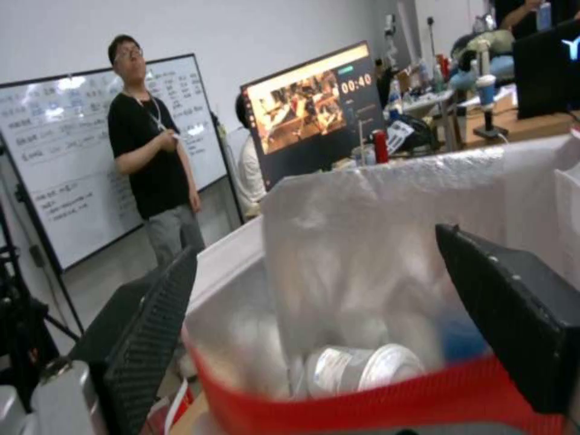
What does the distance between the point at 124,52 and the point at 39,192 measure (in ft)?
2.71

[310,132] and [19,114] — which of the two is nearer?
[310,132]

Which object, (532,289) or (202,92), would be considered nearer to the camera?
(532,289)

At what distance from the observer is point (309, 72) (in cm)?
129.2

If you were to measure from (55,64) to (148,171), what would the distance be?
85.4 centimetres

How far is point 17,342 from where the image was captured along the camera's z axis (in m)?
1.42

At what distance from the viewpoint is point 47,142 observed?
1827 mm

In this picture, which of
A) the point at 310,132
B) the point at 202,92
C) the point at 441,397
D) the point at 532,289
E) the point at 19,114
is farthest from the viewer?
the point at 202,92

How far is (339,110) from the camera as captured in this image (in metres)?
1.33

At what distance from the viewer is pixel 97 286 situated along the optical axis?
2152mm

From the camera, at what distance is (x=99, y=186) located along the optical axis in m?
2.02

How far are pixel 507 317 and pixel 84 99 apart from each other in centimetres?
247.6

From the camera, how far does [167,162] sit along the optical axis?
1.96 meters

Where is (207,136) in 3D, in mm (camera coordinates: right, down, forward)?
(-767, -599, 2738)

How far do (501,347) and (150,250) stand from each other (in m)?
2.68

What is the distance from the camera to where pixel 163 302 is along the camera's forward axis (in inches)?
3.70

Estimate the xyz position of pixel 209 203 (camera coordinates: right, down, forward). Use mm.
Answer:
(-799, -138, 2945)

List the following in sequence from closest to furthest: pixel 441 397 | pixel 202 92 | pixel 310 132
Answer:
pixel 441 397 < pixel 310 132 < pixel 202 92

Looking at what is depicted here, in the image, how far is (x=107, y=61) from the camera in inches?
85.70

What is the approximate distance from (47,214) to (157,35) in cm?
135.5

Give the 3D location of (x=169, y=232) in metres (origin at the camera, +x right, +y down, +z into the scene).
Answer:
(-0.829, 0.051, 2.026)

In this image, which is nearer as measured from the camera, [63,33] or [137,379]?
[137,379]

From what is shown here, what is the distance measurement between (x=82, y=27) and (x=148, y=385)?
2675 mm
